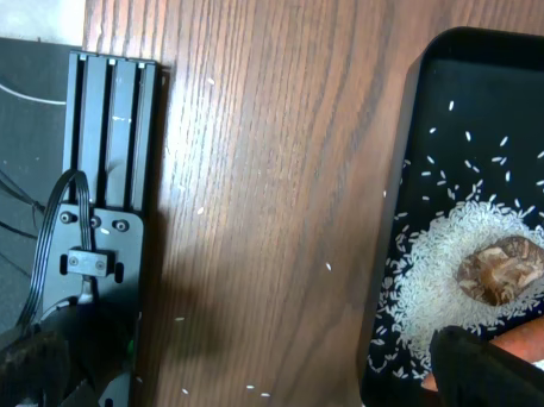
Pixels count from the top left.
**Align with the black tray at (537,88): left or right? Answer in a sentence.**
From the hand's current position, the black tray at (537,88) is to the right.

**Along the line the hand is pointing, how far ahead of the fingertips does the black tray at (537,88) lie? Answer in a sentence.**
The approach depth from the fingertips to the black tray at (537,88) is about 0.213 metres.

